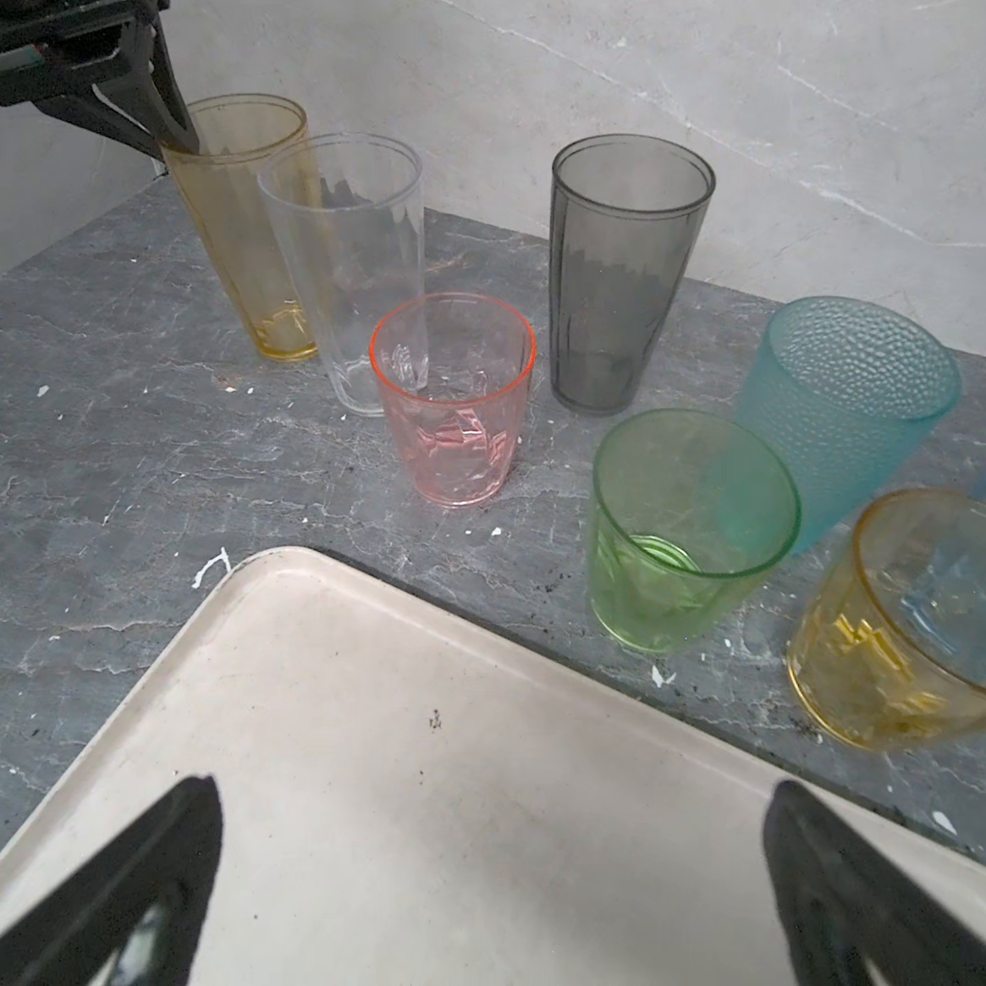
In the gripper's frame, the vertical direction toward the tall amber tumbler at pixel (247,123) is up.
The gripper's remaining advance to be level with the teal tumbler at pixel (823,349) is 210 mm.
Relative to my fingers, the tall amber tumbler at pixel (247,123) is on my left.
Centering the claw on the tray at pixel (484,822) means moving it 6 mm left and 138 mm down.
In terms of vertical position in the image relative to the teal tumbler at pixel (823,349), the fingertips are further down.
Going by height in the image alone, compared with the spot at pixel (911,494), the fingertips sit lower.
